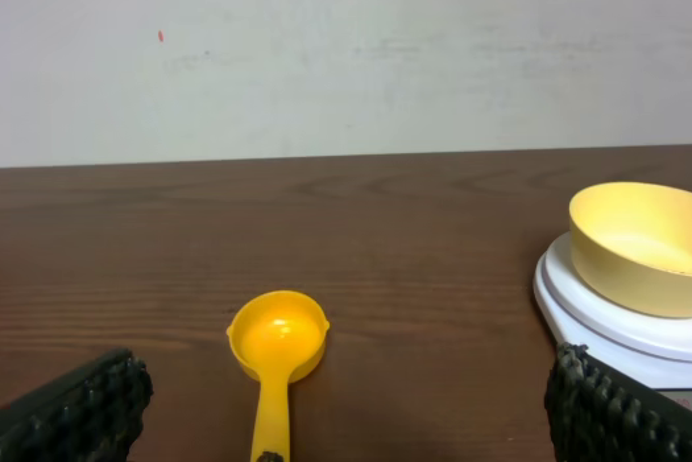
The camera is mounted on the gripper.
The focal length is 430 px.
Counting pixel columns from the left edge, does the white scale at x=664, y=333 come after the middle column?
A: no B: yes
B
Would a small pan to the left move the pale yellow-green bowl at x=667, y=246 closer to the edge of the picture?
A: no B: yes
B
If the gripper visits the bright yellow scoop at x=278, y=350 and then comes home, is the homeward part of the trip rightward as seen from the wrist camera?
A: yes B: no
A
